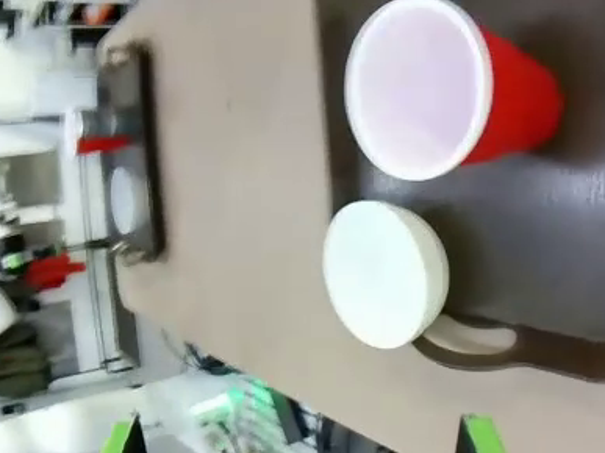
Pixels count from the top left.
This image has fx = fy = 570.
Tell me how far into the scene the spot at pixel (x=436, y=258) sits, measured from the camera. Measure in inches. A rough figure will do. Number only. 15
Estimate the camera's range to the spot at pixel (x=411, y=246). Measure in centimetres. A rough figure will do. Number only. 38
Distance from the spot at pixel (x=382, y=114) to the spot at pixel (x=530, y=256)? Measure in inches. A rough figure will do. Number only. 6
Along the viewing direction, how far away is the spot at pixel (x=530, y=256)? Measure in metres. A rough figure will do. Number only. 0.36
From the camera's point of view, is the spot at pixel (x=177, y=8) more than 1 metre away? no
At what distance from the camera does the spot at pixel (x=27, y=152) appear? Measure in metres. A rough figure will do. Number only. 3.95
